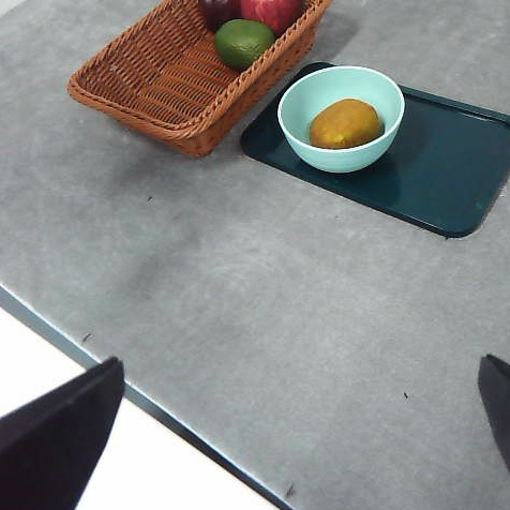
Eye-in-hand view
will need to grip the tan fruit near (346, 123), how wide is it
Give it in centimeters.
6.7 centimeters
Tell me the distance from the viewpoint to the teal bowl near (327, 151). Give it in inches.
17.3 inches
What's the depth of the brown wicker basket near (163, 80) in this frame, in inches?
23.4 inches
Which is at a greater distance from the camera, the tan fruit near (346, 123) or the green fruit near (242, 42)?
the green fruit
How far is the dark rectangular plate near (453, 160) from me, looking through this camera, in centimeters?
47.8 centimeters
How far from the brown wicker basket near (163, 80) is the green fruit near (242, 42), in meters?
0.119 meters
